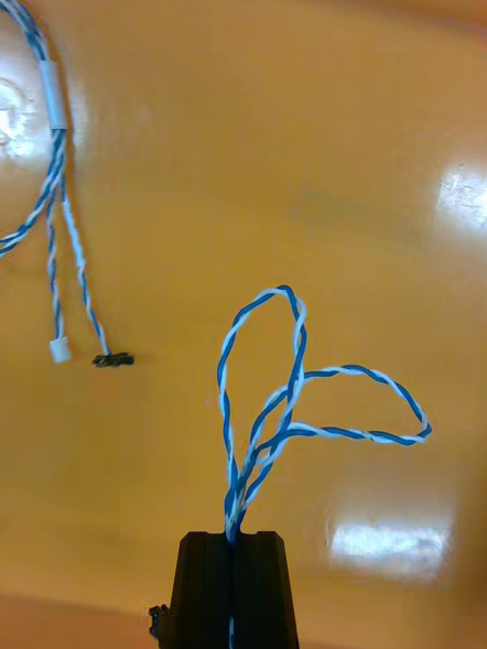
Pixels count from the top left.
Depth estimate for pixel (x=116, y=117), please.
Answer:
14.7 centimeters
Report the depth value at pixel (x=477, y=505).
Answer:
19.2 centimeters
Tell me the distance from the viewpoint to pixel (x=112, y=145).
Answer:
15.0 centimeters
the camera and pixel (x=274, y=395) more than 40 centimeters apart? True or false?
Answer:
False
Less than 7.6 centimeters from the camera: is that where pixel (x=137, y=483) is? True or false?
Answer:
False
